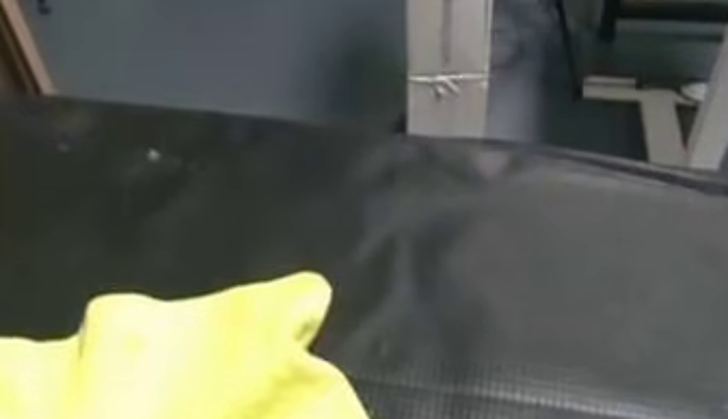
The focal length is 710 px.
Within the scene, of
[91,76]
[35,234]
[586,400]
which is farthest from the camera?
[91,76]

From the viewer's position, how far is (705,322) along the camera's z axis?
26.0 centimetres

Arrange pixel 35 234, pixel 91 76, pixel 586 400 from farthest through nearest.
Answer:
pixel 91 76, pixel 35 234, pixel 586 400

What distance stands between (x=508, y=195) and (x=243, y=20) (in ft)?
6.961

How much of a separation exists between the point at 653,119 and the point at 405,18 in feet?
2.808

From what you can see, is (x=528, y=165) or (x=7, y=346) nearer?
(x=7, y=346)

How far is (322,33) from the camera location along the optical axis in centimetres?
221.9

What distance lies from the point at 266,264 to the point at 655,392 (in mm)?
153

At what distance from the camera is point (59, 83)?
2.046 metres

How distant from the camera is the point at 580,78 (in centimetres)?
189.3

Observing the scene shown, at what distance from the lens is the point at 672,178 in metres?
0.322

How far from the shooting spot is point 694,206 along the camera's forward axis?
0.308m

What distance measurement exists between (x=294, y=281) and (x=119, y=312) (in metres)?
0.067

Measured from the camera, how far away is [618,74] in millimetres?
1899

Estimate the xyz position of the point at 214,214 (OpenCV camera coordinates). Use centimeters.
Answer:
(-6.7, 0.3, 31.6)

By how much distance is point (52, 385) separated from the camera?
25.2cm

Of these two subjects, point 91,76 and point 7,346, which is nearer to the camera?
point 7,346

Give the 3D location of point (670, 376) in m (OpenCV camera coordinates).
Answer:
(0.105, 0.057, 0.243)

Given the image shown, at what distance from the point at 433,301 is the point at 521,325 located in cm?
3.4

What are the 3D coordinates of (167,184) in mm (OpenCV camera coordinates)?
(-93, -11, 334)

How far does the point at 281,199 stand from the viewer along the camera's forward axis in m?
0.322

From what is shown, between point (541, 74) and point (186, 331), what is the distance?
179.5cm
